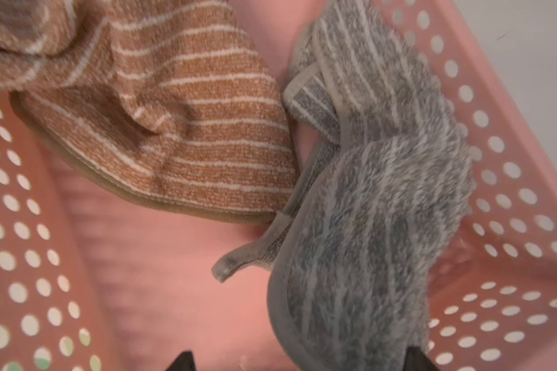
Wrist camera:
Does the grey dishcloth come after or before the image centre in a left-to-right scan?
after

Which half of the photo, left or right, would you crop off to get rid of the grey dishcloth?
right

